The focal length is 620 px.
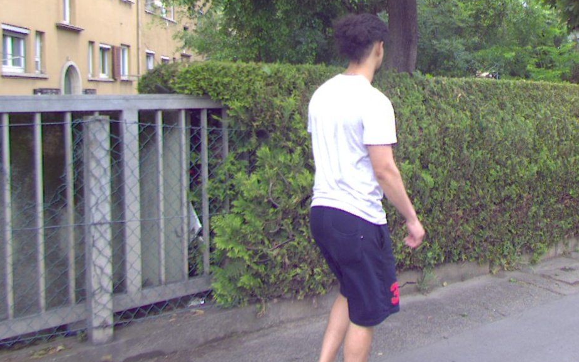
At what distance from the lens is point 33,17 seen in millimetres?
17097

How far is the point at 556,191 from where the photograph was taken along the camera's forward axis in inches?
220

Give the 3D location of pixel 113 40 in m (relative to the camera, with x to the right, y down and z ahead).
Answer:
(-6.34, -4.94, 23.20)

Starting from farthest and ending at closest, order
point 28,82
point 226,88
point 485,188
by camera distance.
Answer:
1. point 28,82
2. point 485,188
3. point 226,88

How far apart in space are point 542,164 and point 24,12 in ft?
49.4

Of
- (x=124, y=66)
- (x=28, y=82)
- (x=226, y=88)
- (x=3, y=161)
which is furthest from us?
(x=124, y=66)

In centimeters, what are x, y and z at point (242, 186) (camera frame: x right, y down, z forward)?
(-26, 2, 363)

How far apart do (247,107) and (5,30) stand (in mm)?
14403

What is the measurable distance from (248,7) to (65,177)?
10.5 meters

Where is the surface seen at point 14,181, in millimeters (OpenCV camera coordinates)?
(-1328, -10, 3247)

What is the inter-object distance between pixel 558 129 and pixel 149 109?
3666 millimetres

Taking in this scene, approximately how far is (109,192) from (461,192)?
2567 millimetres

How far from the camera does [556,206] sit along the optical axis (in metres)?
5.59

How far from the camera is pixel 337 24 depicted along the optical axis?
8.68ft

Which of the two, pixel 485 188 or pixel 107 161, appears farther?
pixel 485 188

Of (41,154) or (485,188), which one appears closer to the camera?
(41,154)

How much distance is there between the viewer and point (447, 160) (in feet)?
14.9

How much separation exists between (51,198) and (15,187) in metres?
0.17

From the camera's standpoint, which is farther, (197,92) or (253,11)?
(253,11)

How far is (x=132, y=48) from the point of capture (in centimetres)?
2554

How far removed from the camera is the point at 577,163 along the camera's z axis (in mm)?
5633

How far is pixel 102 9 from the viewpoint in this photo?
2197 centimetres

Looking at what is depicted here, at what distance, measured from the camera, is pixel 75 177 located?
3.27 metres
